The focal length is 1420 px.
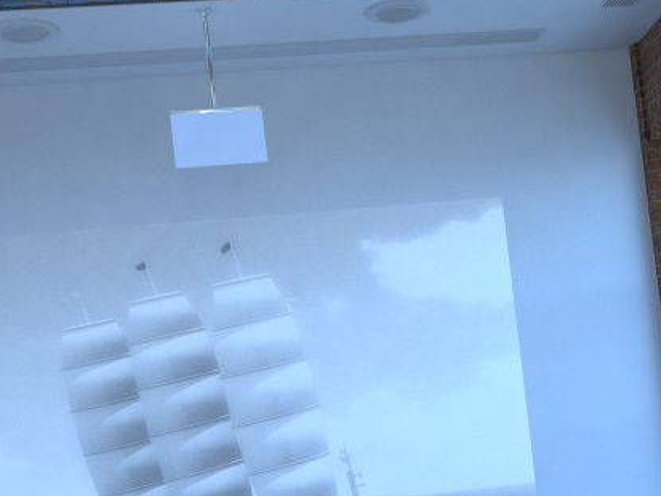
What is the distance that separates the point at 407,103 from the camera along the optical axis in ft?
29.5

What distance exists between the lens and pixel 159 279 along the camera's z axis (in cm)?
867

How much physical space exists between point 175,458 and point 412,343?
1588 mm

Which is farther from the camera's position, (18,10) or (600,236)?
(600,236)

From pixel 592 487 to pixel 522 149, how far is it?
217 centimetres

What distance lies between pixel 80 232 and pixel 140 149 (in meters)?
0.61

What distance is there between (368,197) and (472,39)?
1.14 metres

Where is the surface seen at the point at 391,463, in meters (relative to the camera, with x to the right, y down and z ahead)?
(0.36, 1.30, 8.55)

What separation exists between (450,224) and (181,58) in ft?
6.14

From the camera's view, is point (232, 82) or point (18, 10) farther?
point (232, 82)

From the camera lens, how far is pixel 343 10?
8.04 meters

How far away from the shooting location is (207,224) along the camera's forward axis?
344 inches

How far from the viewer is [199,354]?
859cm

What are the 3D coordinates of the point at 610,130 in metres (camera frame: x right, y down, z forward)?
(1.78, -0.75, 9.05)

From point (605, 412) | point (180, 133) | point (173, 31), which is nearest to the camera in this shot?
point (180, 133)

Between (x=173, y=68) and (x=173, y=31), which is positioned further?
(x=173, y=68)

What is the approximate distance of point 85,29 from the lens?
7994 mm

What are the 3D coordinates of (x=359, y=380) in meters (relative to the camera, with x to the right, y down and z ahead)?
(0.17, 0.80, 8.63)

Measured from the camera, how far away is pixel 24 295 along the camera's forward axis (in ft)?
28.2

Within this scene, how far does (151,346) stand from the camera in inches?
338

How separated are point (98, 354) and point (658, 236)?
3.51 m

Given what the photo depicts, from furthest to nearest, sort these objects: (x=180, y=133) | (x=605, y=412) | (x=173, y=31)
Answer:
(x=605, y=412) > (x=173, y=31) > (x=180, y=133)

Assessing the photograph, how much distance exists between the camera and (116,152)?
879 cm
